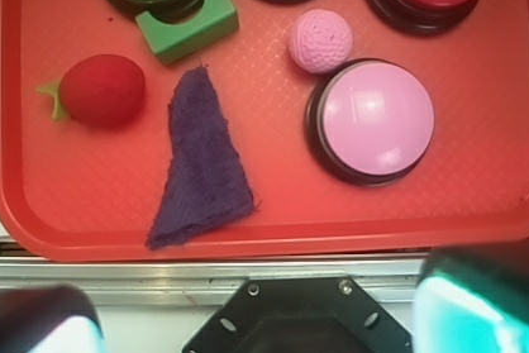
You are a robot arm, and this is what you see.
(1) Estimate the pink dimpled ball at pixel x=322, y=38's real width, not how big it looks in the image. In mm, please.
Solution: ~41 mm.
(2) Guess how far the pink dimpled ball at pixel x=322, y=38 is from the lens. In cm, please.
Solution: ~26.1 cm.
